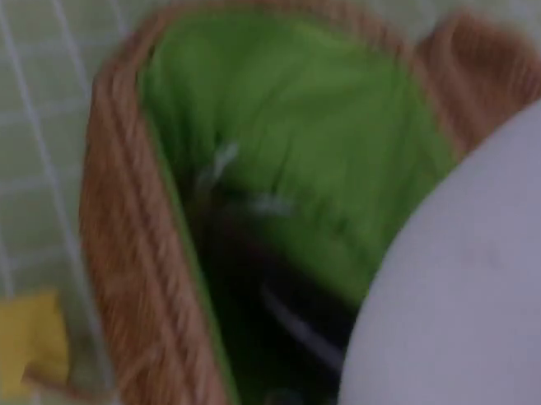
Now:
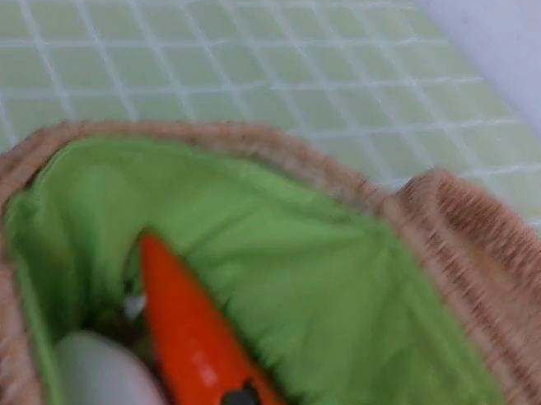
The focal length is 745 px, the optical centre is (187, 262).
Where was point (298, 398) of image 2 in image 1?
[342, 224]
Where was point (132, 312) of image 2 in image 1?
[220, 164]
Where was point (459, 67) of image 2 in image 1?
out of view
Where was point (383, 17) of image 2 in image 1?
out of view
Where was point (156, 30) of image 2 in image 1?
out of view
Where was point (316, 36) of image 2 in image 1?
out of view
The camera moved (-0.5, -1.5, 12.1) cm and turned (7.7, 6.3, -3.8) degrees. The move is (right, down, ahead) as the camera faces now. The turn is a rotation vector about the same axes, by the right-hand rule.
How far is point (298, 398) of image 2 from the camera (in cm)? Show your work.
Match in image 1: (342, 224)
Lens distortion: small
Corrected for the turn = (342, 224) rotated by (-7.7, -6.3, 3.8) degrees = (257, 332)
Parallax in y = 332 − 398 = -66 px
Pixels from centre = 332 − 262 = 70 px
Depth = (focal length × move down − pixels from centre × move ahead) ÷ parallax = (745 × (-1.5) − 70 × 12.1) ÷ (-66) = (-1117.5 − 847) ÷ (-66) = -1964.5 ÷ (-66) = 29.8 cm
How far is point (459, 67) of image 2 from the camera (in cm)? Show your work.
Match in image 1: out of view, so can't triangulate
Estimated depth ≈ 57.2 cm
